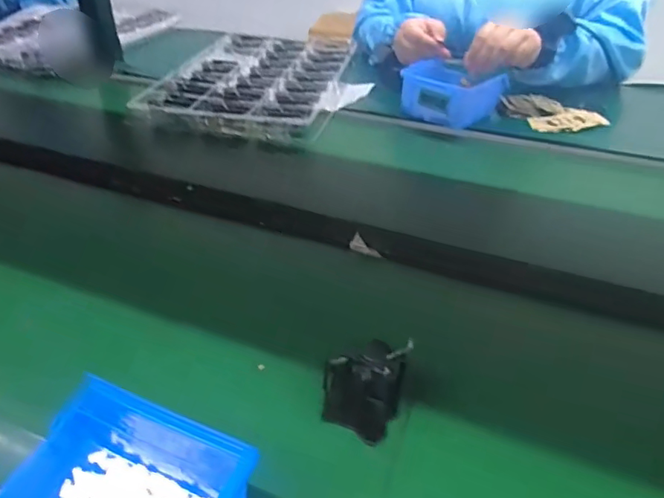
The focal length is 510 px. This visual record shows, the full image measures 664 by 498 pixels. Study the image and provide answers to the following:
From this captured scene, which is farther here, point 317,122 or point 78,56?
point 78,56

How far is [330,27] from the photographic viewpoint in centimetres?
212.3

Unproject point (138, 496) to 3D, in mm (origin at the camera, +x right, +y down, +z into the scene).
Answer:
(-119, 152, 303)

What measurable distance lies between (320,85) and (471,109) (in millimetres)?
253

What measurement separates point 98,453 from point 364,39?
0.938 metres

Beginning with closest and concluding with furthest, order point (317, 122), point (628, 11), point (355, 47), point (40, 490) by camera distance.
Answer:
point (40, 490) → point (317, 122) → point (628, 11) → point (355, 47)

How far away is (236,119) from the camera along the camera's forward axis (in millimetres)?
730

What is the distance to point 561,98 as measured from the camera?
966 millimetres

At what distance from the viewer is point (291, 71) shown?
0.926 m

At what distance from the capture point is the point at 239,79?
0.887 meters

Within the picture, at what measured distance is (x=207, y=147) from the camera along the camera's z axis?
0.797 metres

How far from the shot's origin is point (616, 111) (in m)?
0.965

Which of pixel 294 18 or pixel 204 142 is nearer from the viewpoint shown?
pixel 204 142

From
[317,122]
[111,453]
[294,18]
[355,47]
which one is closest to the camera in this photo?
[111,453]

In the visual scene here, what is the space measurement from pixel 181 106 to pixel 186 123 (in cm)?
4.7

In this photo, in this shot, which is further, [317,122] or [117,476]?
[317,122]

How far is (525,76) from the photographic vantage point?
861 mm

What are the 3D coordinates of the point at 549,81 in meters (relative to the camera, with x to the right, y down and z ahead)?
(0.351, -0.273, 0.856)

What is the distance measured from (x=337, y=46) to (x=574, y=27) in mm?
448

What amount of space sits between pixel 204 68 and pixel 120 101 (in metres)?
0.186

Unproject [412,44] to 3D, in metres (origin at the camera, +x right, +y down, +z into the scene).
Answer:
(0.132, -0.342, 0.861)

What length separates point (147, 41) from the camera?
112.7 cm
